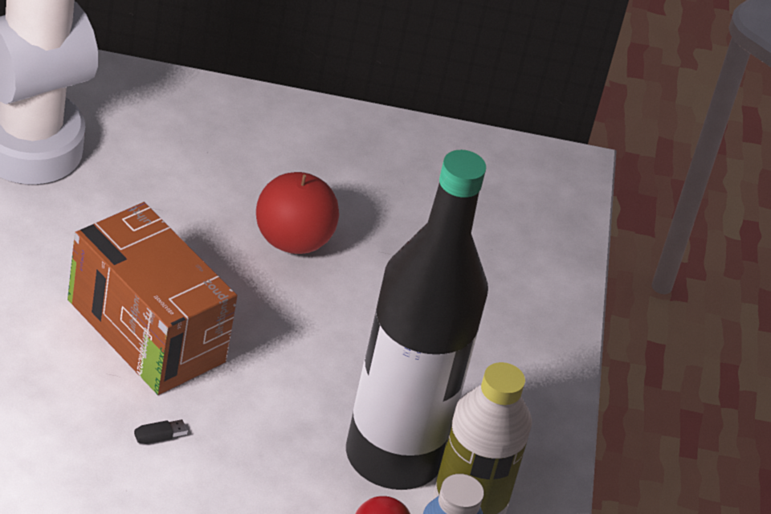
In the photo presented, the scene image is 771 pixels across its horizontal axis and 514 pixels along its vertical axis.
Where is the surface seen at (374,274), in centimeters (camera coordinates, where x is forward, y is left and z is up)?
(217.1, 0.9, -1.4)

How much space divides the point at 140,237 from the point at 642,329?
1522 millimetres

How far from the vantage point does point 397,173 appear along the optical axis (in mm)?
2263

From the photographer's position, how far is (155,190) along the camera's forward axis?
2201mm

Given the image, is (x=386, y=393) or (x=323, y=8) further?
(x=323, y=8)

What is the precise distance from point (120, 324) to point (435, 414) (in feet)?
0.861

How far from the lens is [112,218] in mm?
2059

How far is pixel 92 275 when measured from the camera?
2.047 metres

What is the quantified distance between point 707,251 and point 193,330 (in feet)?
5.557

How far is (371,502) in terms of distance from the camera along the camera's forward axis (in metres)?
1.942

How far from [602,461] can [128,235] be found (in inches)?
53.49

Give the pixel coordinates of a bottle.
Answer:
(489, 436)

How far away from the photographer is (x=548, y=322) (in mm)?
2164

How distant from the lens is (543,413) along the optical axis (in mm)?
2090

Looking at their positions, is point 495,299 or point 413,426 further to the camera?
point 495,299

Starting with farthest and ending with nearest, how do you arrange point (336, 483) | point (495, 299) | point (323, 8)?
point (323, 8) > point (495, 299) > point (336, 483)

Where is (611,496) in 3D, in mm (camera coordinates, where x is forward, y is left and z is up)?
(3256, -277, -293)

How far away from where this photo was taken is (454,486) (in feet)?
6.155
